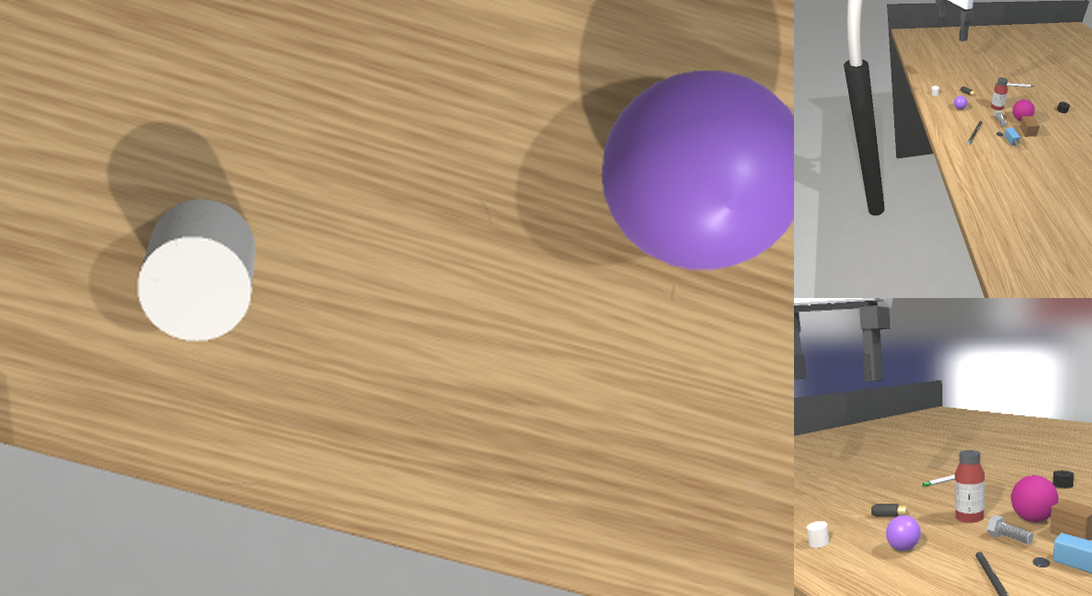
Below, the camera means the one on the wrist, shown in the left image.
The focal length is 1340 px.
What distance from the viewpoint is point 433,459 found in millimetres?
348

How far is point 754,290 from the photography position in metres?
0.334

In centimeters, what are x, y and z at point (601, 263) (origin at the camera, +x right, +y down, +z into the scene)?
(4.9, -0.8, 32.9)

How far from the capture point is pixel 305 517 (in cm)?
35.3

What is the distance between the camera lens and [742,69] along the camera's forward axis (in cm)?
31.1

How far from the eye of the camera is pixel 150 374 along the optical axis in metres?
0.334

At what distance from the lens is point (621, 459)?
0.351m

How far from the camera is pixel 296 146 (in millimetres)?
312

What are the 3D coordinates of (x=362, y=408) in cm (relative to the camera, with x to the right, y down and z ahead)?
(-0.9, 2.8, 34.1)

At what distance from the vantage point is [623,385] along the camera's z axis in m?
0.343

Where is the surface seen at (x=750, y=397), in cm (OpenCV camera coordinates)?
(8.9, 2.5, 34.6)

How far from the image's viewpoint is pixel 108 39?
0.299 m
